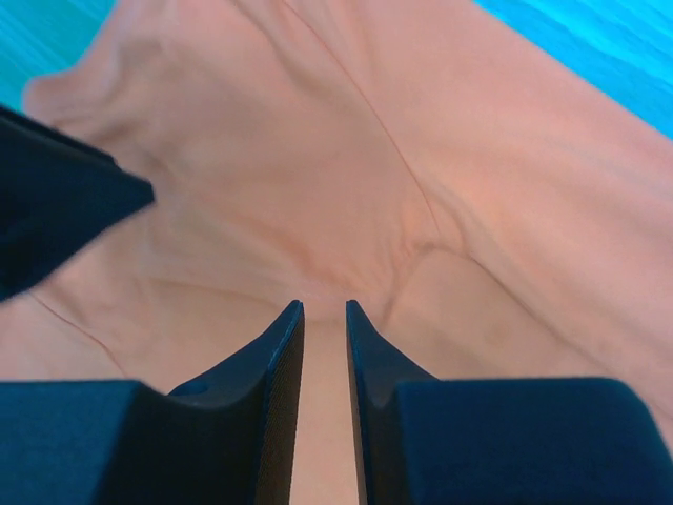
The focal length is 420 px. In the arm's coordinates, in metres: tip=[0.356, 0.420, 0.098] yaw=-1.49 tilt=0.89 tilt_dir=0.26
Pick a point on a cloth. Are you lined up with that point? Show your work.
Cloth: pixel (389, 155)
Going straight down, the gripper lands at: (358, 291)
Offset right in the picture ≈ 0.017 m
Offset up in the picture ≈ 0.069 m
Picture right, in the arm's axes = (cos(yaw), sin(yaw)) = (cos(-1.49), sin(-1.49)) = (0.081, -0.997)
Picture up, in the arm's axes = (-sin(yaw), cos(yaw)) = (0.997, 0.081)
Move = offset right × picture right + offset up × picture up = 0.017 × (0.081, -0.997) + 0.069 × (0.997, 0.081) = (0.070, -0.011) m
Target = tip + move = (0.356, 0.420) + (0.070, -0.011) = (0.426, 0.409) m
Length of the move = √(0.070² + (-0.011)²) = 0.071 m
Lined up (within 0.02 m)? 0.071 ≥ 0.02, so no
